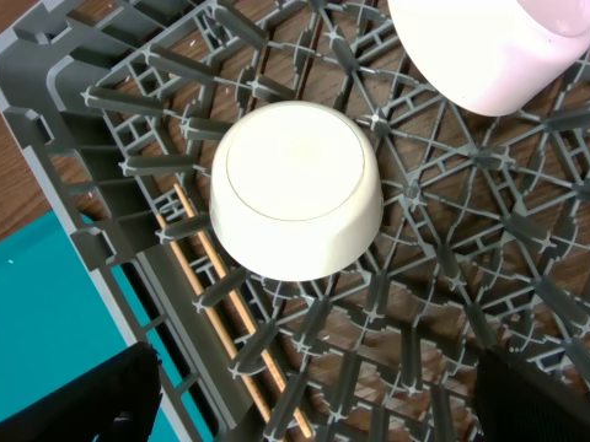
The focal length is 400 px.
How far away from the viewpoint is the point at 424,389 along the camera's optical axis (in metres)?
0.330

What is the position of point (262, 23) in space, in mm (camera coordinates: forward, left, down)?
(309, 25, -153)

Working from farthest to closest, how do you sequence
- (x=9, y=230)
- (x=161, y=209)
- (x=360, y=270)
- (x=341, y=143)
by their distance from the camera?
(x=9, y=230) > (x=161, y=209) > (x=360, y=270) > (x=341, y=143)

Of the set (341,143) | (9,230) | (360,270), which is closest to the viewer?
(341,143)

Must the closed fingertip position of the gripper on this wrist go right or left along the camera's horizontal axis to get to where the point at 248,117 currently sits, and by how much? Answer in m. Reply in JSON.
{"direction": "left", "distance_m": 0.033}

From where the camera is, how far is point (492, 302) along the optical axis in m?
0.293

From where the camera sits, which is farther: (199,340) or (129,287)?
(129,287)

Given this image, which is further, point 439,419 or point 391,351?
point 391,351

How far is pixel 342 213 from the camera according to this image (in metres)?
0.220

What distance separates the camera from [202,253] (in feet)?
1.179

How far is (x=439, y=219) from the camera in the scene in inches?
11.77

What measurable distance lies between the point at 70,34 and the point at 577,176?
14.47 inches

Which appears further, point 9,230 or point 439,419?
point 9,230

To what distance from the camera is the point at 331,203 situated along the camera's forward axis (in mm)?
221

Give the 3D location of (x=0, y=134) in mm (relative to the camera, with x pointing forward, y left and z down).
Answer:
(410, 293, -86)

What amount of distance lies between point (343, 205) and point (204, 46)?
20.3 cm

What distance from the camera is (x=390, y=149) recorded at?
297 millimetres

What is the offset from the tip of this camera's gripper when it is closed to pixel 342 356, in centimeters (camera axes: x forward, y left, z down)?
(24.5, -3.6, 8.2)

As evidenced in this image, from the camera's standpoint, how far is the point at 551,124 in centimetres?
25.5

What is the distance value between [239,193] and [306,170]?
0.041m

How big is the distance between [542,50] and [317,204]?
0.132 meters

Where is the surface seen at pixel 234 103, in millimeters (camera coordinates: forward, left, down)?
(335, 50, -98)

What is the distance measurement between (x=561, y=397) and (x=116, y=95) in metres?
0.309

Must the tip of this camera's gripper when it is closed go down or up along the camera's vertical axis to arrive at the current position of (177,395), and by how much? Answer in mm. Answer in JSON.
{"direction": "down", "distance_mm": 91}

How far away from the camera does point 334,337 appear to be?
344mm

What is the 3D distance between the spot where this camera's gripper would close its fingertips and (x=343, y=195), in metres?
0.139

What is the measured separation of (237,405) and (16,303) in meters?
0.274
